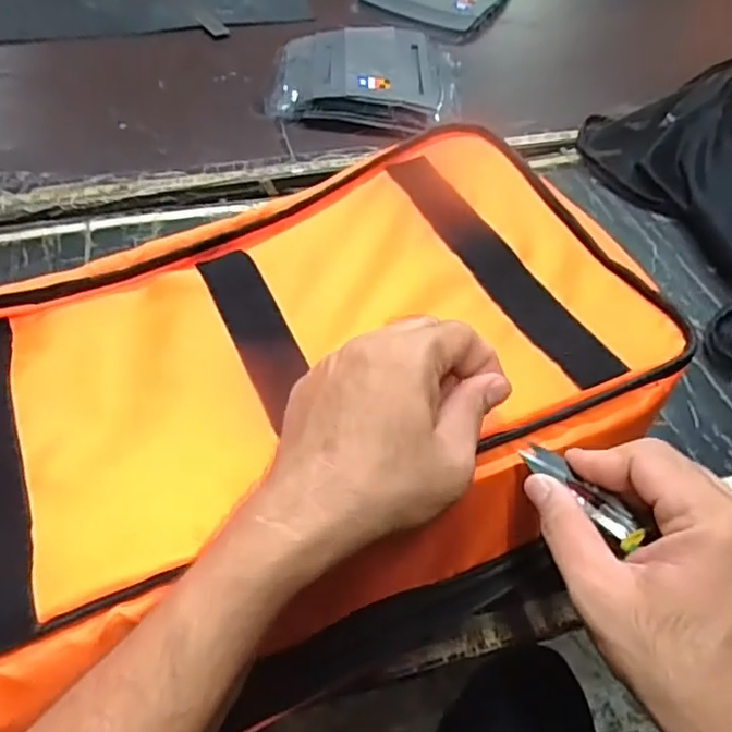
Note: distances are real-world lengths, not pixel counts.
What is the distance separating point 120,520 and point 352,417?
0.148m

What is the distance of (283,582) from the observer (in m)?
0.255

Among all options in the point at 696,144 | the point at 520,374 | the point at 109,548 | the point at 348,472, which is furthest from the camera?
the point at 696,144

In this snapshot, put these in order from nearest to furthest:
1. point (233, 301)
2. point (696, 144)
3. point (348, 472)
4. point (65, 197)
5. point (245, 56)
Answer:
point (348, 472), point (233, 301), point (65, 197), point (696, 144), point (245, 56)

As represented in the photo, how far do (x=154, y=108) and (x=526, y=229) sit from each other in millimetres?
676

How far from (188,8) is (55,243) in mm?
576

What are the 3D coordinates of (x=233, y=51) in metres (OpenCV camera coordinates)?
(-0.212, -0.504, 1.060)

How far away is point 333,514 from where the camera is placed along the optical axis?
263 mm

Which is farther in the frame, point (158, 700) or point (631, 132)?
point (631, 132)

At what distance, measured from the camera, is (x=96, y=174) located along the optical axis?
0.830 m

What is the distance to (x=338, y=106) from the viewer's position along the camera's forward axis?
3.064ft

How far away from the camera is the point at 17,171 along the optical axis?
83.4 centimetres

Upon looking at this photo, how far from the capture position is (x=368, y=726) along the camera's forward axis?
1132 mm

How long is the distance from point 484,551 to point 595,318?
0.166 metres

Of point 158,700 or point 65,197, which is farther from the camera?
point 65,197

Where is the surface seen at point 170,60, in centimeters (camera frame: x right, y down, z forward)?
(-30.5, -47.7, 103.3)

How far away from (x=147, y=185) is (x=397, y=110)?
35.4cm

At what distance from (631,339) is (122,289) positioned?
34.4 centimetres

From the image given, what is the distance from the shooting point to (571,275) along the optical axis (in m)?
0.460

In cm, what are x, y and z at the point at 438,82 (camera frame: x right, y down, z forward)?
(10.9, -42.7, 99.4)

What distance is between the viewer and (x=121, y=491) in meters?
0.355

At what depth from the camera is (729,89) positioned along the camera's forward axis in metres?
0.893

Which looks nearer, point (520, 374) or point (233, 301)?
point (520, 374)
